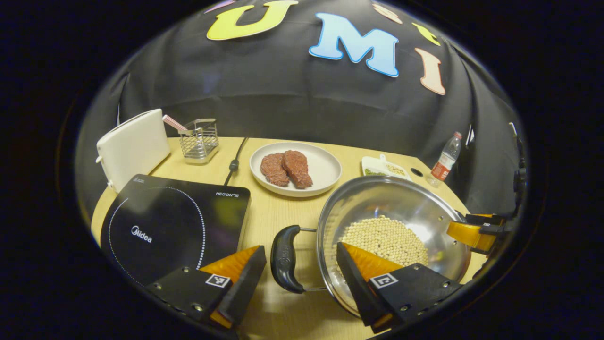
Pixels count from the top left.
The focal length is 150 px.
### Need the closer of the steel pot at 400,222 and the white plate at 325,165 to the camera.
The steel pot

### I want to know how far the steel pot at 400,222 is from the white plate at 325,165.
0.241 meters

### Estimate the camera's range to the spot at pixel 351,67.
0.387 meters

### Quick one: the spot at pixel 231,230 nearer the lens than the spot at pixel 194,177? (yes/no)
Yes

### Distance, the spot at pixel 391,231 to the spot at pixel 224,134?
0.611 meters

### Q: distance between the spot at pixel 351,67 and the spot at pixel 419,229?
0.582 meters

